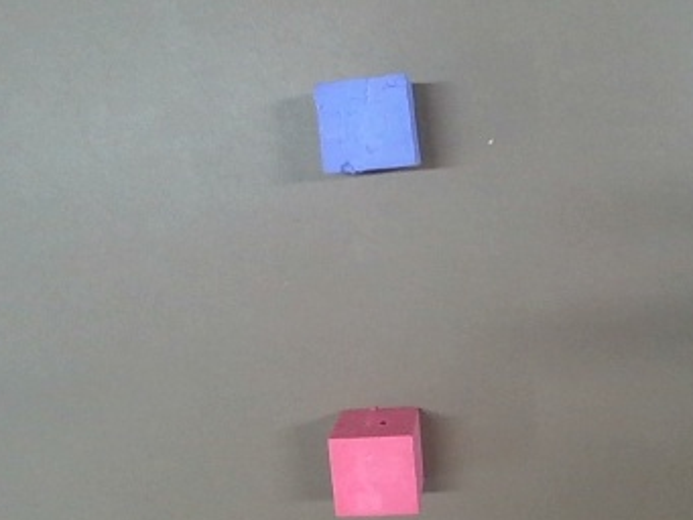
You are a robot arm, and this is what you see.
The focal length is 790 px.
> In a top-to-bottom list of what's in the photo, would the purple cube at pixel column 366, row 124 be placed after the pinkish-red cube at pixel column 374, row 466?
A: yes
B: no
B
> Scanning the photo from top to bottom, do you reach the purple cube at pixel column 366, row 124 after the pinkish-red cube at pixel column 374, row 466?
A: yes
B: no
B
